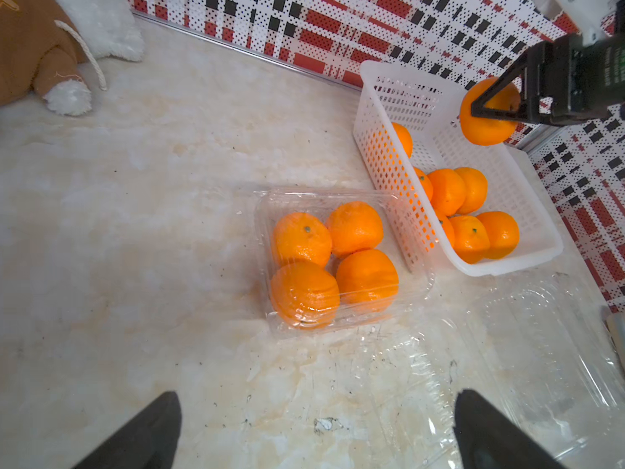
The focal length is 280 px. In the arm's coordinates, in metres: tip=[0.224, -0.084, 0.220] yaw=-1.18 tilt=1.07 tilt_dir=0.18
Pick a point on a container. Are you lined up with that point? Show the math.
Container: pixel (280, 202)
Going straight down, the gripper lands at: (234, 425)
Offset right in the picture ~ 0.024 m
Offset up in the picture ~ 0.247 m
Picture right, in the arm's axes = (cos(yaw), sin(yaw)) = (cos(-1.18), sin(-1.18)) = (0.381, -0.925)
Picture up, in the arm's axes = (-sin(yaw), cos(yaw)) = (0.925, 0.381)
Move = offset right * picture right + offset up * picture up = 0.024 * (0.381, -0.925) + 0.247 * (0.925, 0.381) = (0.238, 0.072) m
New position = tip + move = (0.224, -0.084) + (0.238, 0.072) = (0.462, -0.012) m
Distance to move = sqrt(0.238**2 + 0.072**2) = 0.249 m
Lined up (within 0.02 m)? 0.249 >= 0.02, so no
